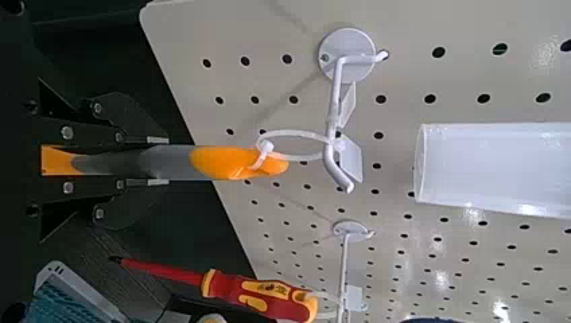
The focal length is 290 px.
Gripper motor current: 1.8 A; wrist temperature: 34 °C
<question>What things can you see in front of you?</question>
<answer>Pegboard, white hooks, orange-and-grey tool, red-and-yellow screwdriver, white plastic piece</answer>
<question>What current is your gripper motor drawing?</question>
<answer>My gripper motor is drawing 1.8 A.</answer>
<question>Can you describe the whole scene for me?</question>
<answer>I'm looking at a pale pegboard with white hooks, and tools with handles fitted with white rings. My dark gripper is at the left of the view, at the end of an orange-and-grey tool. A red-and-yellow tool is nearby, and a white plastic piece is on the right.</answer>
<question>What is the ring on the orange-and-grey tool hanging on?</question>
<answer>The ring is on a white hook fixed to the pegboard.</answer>
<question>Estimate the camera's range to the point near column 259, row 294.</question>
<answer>24.9 centimetres</answer>
